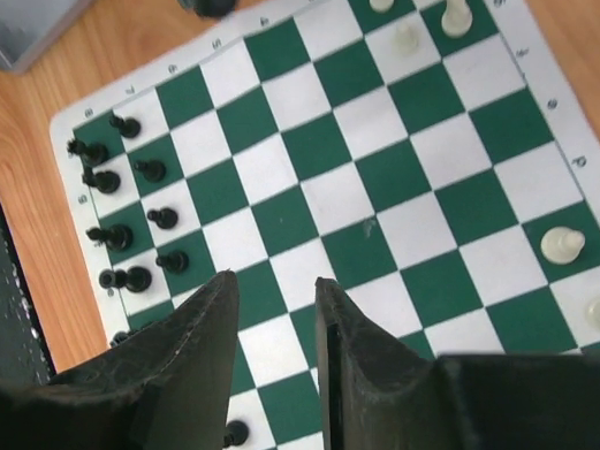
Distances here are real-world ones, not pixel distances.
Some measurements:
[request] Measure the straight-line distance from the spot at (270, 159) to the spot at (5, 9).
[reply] Straight line: 0.272 meters.
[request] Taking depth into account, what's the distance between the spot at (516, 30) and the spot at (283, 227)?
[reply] My estimate is 0.185 meters.
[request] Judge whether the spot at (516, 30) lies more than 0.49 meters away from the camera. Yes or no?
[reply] no
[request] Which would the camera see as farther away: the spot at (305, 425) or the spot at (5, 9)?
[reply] The spot at (5, 9).
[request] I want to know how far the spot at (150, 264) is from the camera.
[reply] Maybe 0.342 meters.
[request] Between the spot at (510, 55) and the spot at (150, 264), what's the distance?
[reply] It's about 0.268 meters.
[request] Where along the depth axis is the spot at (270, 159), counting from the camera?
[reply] Depth: 0.328 meters.
